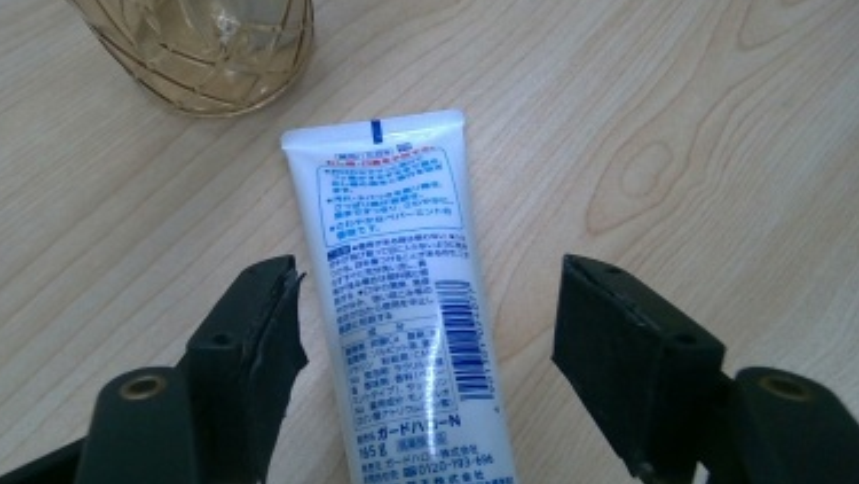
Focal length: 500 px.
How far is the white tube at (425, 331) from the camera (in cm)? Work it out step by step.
Real size ~ 4.3 cm
Edge pixels: (331, 346), (487, 322)
Size in the image = sqrt((487 - 331)**2 + (346 - 322)**2) = 158 px
Depth = focal length * real size / size in the image = 500 * 4.3 / 158 = 13.6 cm
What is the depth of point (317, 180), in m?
0.157
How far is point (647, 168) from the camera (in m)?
0.171
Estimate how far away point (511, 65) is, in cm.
18.4
